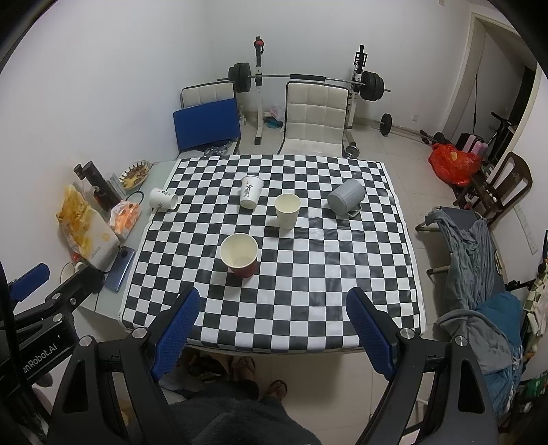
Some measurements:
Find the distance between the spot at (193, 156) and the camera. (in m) 1.322
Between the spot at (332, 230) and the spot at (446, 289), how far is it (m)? 1.081
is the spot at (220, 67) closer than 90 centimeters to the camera no
